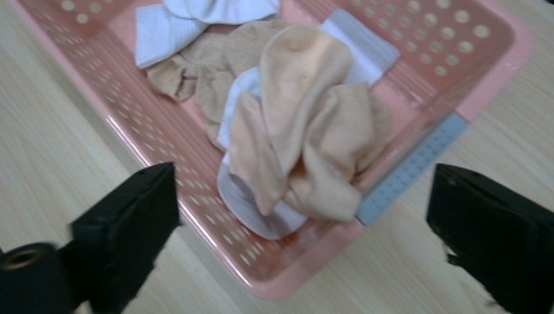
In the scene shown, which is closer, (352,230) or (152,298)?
(352,230)

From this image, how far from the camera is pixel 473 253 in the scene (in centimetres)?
7.5

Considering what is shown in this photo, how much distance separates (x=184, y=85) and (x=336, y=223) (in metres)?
0.18

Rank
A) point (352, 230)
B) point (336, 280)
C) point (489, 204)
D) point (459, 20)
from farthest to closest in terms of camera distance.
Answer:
point (336, 280) → point (459, 20) → point (352, 230) → point (489, 204)

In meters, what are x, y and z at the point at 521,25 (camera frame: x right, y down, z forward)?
(0.138, -0.074, 0.159)

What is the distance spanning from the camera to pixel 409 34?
8.61 inches

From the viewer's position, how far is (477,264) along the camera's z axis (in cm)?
7.4

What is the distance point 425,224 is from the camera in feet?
0.72

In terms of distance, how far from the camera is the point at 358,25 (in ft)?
0.80

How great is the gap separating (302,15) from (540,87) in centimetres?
21.0

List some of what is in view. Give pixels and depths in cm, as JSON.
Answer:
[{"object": "grey label strip", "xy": [410, 169], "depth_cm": 14.8}, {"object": "tan sock", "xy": [203, 72], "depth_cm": 23.7}]

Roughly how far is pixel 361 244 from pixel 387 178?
0.09 m

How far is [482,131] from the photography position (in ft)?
0.76

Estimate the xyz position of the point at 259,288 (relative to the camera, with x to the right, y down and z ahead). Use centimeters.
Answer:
(-0.9, 6.6, 14.2)

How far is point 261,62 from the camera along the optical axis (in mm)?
211

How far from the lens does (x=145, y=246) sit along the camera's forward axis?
0.07 meters

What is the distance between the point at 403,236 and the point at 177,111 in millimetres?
215

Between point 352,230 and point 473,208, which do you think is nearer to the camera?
point 473,208
